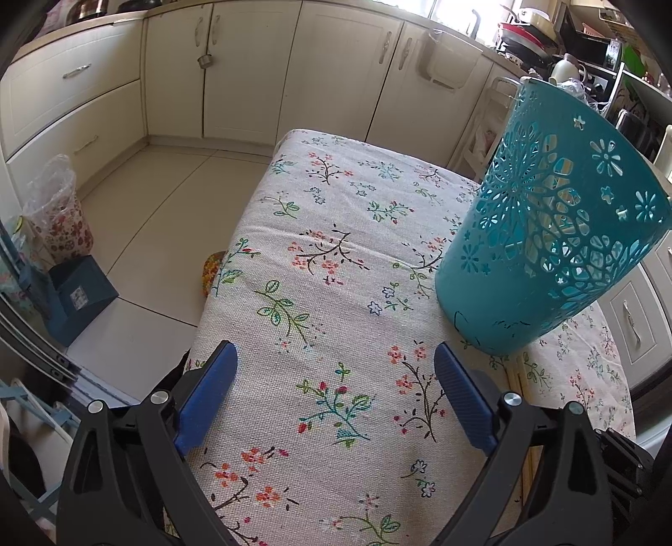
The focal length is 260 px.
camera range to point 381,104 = 82.5 cm
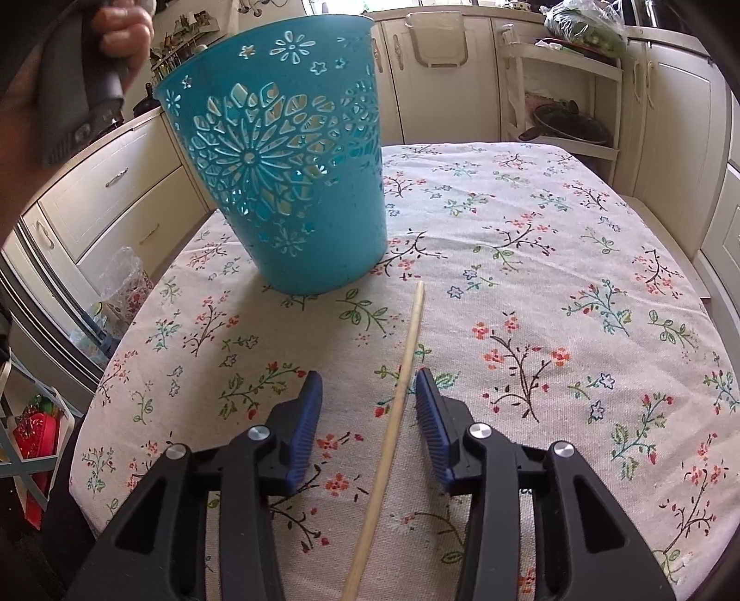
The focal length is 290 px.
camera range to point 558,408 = 10.2 cm
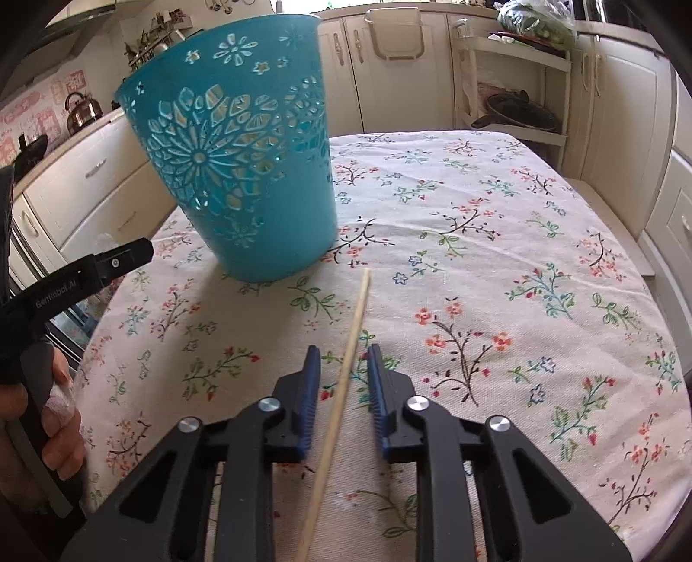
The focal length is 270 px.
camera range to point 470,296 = 14.3 cm
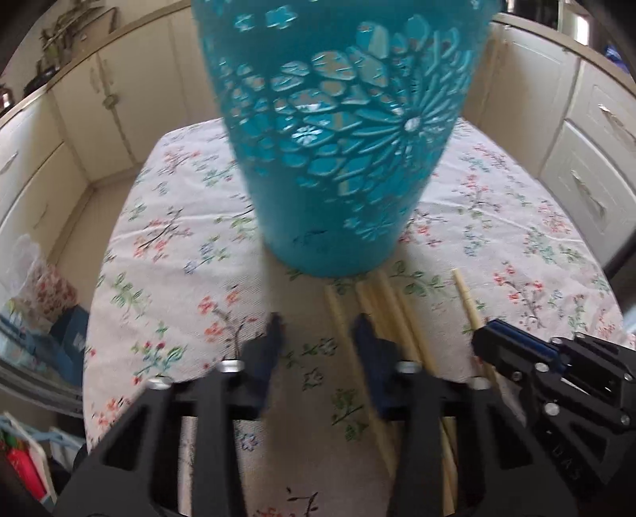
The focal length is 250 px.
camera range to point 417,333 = 12.5 cm
